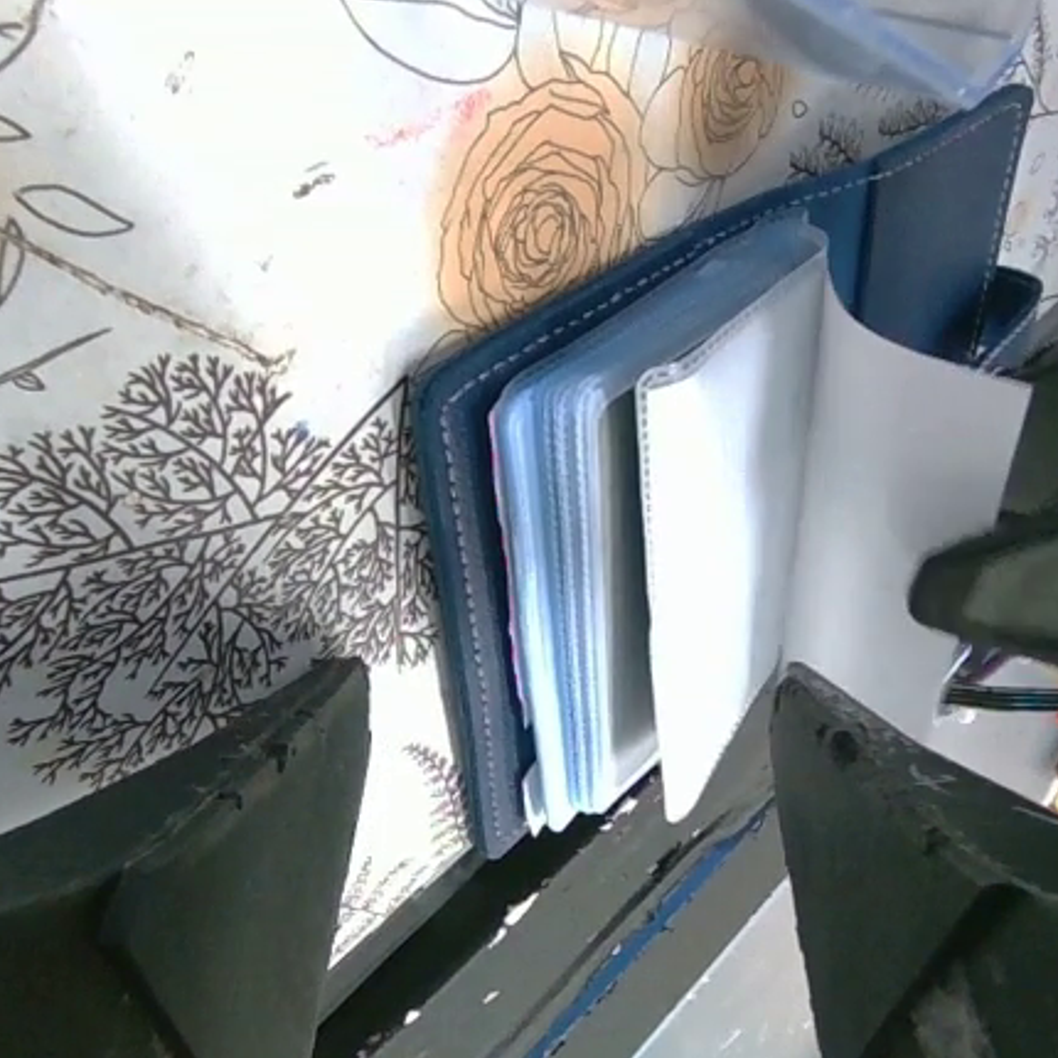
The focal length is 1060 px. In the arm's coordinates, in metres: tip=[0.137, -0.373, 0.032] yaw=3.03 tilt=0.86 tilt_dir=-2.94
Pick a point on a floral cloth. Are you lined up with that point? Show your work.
Floral cloth: at (28, 227)
Spot straight below the gripper: (464, 620)
Error right in the image ≈ -0.043 m
Error up in the image ≈ 0.071 m
Image right, in the arm's axes = (cos(yaw), sin(yaw)) = (cos(3.03), sin(3.03)) = (-0.994, 0.111)
Image up, in the arm's axes = (-sin(yaw), cos(yaw)) = (-0.111, -0.994)
Move = error right × image right + error up × image up = -0.043 × (-0.994, 0.111) + 0.071 × (-0.111, -0.994) = (0.035, -0.075) m
New position = tip + move = (0.137, -0.373) + (0.035, -0.075) = (0.172, -0.448) m
Length of the move = √(0.035² + (-0.075)²) = 0.083 m
Lined up (within 0.02 m)? 0.083 ≥ 0.02, so no
